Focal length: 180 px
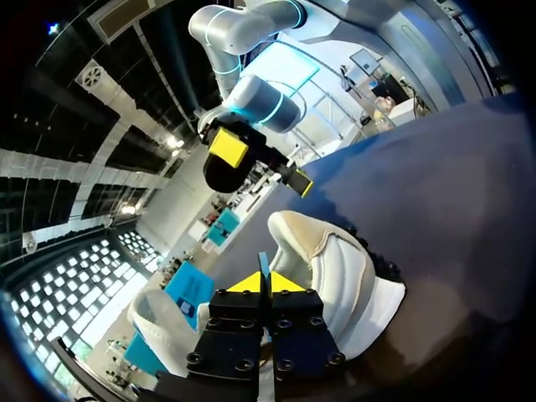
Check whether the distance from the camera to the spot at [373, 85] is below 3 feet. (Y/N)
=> N
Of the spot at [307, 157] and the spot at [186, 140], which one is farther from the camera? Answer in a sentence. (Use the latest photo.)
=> The spot at [186, 140] sits farther back.
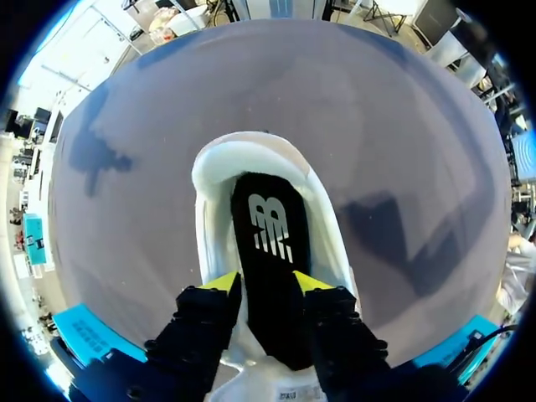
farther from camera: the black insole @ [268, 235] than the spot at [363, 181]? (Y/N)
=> N
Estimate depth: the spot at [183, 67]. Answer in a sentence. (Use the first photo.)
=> I'd estimate 12.2 feet.
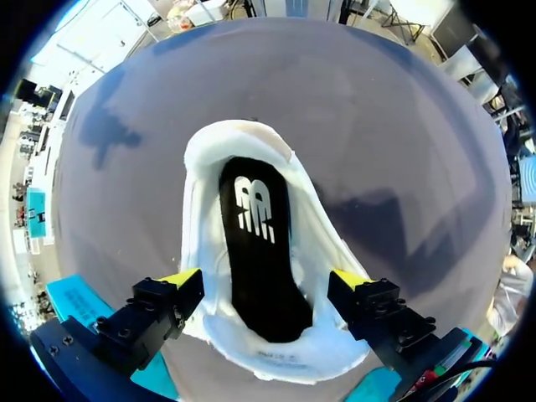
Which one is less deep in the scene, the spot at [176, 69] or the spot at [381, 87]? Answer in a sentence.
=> That would be the spot at [381, 87].
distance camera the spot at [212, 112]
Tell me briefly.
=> 0.7 feet, roughly.
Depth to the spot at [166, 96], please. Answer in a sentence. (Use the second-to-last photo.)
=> The depth is 0.6 feet.
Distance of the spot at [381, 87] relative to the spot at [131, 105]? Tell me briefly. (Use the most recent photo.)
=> About 1.4 feet.
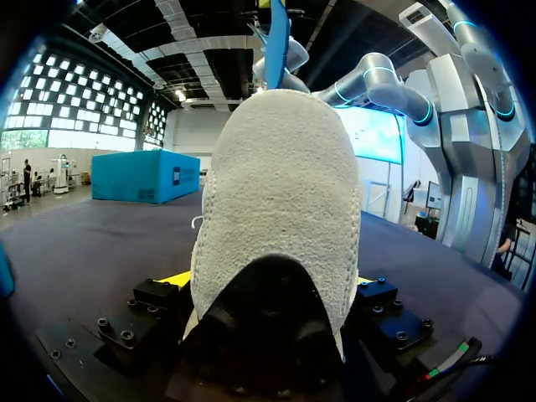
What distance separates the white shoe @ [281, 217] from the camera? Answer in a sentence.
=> Its depth is about 0.2 feet.
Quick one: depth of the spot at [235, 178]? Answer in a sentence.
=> The camera is 0.2 feet from the spot at [235, 178].
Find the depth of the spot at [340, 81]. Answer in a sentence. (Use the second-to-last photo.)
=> It's about 0.6 feet away.
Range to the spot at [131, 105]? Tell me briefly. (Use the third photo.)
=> Maybe 0.7 feet.
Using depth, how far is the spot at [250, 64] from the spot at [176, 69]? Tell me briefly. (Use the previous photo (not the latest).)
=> roughly 0.5 feet
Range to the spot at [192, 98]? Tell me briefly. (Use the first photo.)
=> Looks like 17.4 feet.
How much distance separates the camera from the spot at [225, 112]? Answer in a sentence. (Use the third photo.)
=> It's about 0.7 feet away.
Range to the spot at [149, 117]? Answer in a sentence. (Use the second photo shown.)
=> Its depth is about 0.7 feet.
